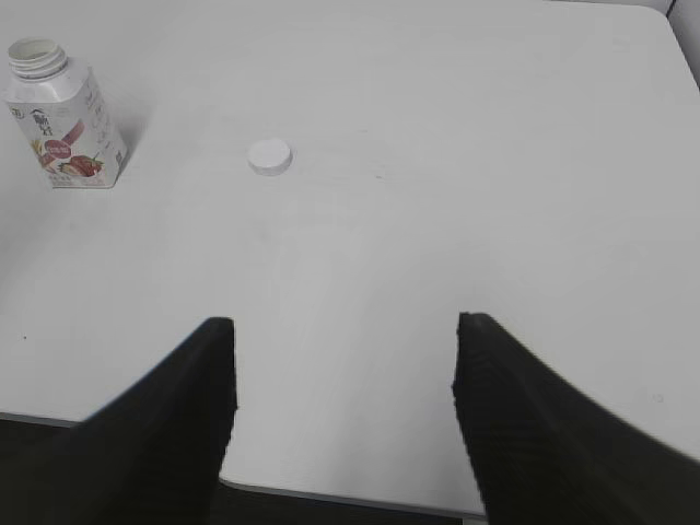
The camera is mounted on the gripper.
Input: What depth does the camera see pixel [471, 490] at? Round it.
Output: 13 inches
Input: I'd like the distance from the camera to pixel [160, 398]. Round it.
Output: 3 inches
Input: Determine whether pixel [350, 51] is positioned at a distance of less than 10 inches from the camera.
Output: no
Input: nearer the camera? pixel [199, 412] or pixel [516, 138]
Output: pixel [199, 412]
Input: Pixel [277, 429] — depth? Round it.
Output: 14 inches
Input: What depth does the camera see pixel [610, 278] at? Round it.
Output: 17 inches
